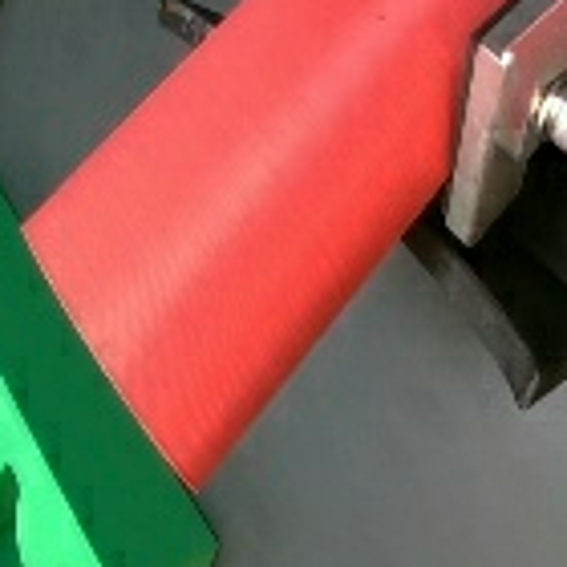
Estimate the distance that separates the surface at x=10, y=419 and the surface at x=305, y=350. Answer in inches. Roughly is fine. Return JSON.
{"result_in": 7}
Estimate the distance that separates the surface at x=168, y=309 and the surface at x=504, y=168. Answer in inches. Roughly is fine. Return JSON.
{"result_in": 3}
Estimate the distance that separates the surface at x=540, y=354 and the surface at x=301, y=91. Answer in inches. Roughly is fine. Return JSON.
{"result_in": 2}
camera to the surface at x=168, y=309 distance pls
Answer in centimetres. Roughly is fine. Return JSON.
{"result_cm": 11}
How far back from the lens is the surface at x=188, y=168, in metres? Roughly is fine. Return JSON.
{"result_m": 0.12}
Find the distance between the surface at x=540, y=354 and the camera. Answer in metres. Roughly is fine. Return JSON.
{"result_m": 0.12}
